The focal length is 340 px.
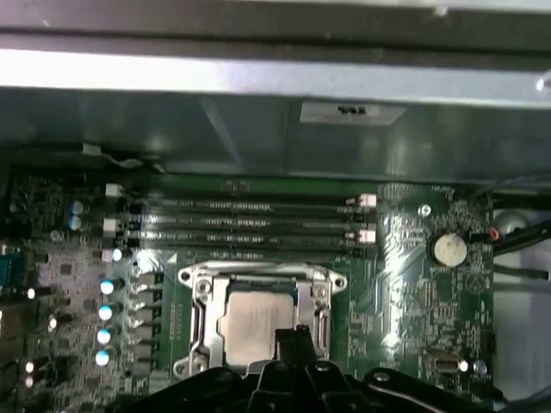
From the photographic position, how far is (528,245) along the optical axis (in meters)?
0.219

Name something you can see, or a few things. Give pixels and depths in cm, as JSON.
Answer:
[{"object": "round coin battery", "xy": [448, 248], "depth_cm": 20.5}, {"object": "green board", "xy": [413, 285], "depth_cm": 20.9}, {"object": "cpu", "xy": [250, 323], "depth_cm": 20.0}]

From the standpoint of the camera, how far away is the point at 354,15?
6.4 cm

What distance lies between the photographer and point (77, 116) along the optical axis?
12.1cm

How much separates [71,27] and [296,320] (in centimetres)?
17.6

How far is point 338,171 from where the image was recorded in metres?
0.190

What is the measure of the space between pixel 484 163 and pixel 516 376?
0.156 meters

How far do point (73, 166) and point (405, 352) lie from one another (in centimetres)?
22.9

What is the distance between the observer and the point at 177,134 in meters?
0.136

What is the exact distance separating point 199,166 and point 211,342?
103 millimetres

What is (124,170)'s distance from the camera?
20.8cm

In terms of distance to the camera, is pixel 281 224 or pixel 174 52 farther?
pixel 281 224

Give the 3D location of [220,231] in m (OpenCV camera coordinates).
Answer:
(-0.032, 0.013, 0.209)

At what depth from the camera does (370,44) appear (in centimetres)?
6.4

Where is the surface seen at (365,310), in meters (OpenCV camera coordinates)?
(0.056, 0.061, 0.208)

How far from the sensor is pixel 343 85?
0.064m

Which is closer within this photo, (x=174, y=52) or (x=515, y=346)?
(x=174, y=52)

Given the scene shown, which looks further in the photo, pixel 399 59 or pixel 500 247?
pixel 500 247
